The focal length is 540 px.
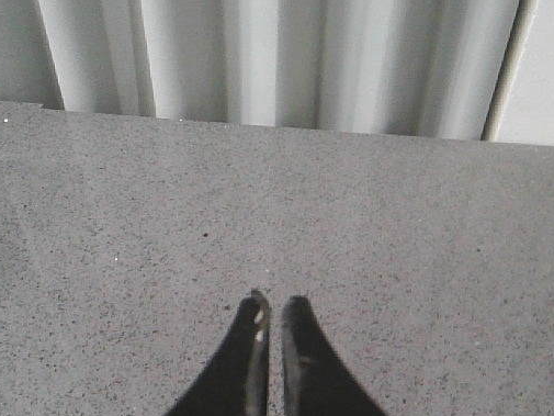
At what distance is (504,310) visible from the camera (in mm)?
442

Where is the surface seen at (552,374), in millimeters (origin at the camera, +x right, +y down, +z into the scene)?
(198, 119, 396)

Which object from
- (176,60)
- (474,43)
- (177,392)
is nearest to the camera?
(177,392)

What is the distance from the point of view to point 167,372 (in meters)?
0.392

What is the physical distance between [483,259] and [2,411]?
398 mm

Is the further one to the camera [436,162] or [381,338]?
[436,162]

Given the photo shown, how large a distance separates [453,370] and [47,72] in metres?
0.603

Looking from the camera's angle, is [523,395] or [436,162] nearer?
[523,395]

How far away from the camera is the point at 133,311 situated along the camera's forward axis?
1.427 feet

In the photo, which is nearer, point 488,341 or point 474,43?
point 488,341

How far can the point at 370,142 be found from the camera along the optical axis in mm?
641

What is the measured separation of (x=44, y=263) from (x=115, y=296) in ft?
0.262

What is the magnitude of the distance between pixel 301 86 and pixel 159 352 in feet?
1.245

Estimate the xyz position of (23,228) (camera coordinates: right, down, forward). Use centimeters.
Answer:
(-24.0, 2.0, 51.0)

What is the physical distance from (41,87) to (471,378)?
24.54 inches

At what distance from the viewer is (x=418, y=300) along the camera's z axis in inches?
17.68

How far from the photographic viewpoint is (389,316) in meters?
0.434

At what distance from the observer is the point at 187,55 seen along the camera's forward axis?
647 millimetres

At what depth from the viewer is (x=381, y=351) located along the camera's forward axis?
409 millimetres

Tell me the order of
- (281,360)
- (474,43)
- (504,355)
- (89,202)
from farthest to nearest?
(474,43), (89,202), (504,355), (281,360)

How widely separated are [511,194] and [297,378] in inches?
21.17

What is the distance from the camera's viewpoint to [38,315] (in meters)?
0.430

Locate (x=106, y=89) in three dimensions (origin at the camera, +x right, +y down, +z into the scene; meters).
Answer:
(-0.224, -0.156, 0.701)
